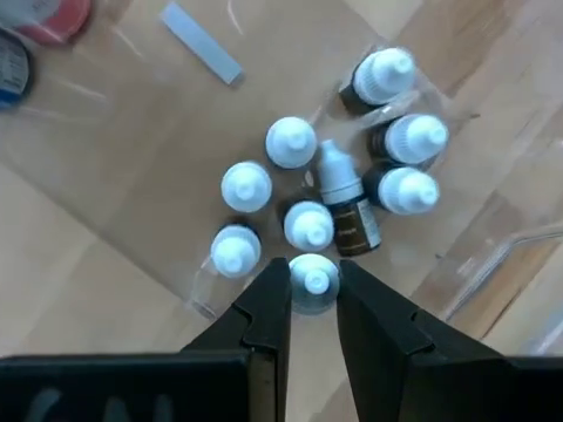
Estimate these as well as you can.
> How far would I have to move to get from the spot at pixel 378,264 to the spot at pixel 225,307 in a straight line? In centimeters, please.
They're about 7.4 cm apart.
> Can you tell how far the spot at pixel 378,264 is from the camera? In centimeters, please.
It's 17.8 cm away.
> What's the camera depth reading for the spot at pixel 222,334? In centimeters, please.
Close to 6.4 cm.
